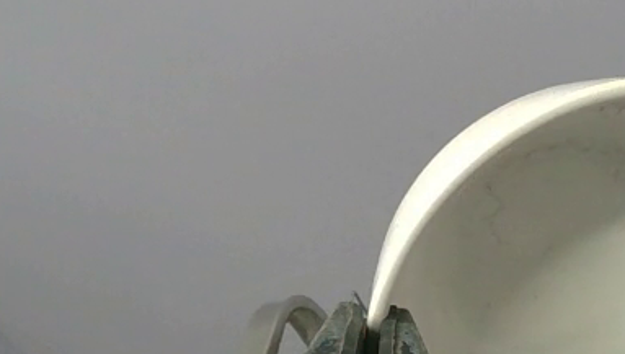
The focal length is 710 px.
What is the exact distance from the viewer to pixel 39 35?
514 millimetres

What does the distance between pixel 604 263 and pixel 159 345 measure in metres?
0.540

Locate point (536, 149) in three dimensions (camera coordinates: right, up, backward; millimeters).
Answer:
(50, 6, -152)

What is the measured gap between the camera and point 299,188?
0.557 meters

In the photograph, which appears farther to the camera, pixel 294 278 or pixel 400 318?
pixel 294 278

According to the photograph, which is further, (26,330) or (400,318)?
(26,330)

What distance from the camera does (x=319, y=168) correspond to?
548 millimetres

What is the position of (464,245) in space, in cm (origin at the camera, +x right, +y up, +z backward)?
(3.5, -1.6, -15.8)

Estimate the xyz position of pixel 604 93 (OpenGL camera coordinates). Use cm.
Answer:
(5.2, 1.5, -12.0)

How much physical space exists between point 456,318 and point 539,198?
0.113ft

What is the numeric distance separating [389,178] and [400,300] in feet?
1.344

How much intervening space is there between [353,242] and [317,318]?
0.606 ft

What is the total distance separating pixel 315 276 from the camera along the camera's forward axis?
1.964 ft

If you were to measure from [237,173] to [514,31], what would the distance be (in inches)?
9.11

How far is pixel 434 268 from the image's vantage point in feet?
0.501

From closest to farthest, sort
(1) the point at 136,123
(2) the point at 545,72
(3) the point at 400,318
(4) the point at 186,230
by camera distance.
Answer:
1. (3) the point at 400,318
2. (2) the point at 545,72
3. (1) the point at 136,123
4. (4) the point at 186,230

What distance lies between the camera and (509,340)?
0.169 metres

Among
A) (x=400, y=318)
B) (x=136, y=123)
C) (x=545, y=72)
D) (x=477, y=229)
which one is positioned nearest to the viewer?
(x=400, y=318)

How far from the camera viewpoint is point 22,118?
0.544 metres

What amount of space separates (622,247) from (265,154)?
40.0 centimetres

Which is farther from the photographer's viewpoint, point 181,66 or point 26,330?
point 26,330

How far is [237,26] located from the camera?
50.1cm

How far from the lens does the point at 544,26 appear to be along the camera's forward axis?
482mm
